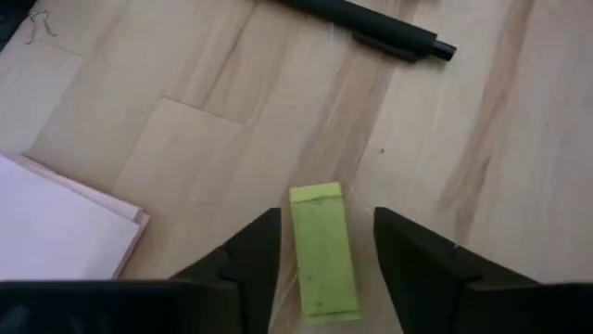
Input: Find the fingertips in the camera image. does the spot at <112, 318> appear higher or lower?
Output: Lower.
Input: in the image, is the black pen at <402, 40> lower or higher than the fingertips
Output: Higher.
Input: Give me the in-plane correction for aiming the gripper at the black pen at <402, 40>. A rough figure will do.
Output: 3 cm to the right / 6 cm up.
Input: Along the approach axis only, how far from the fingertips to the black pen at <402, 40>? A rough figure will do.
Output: Approx. 4 cm.
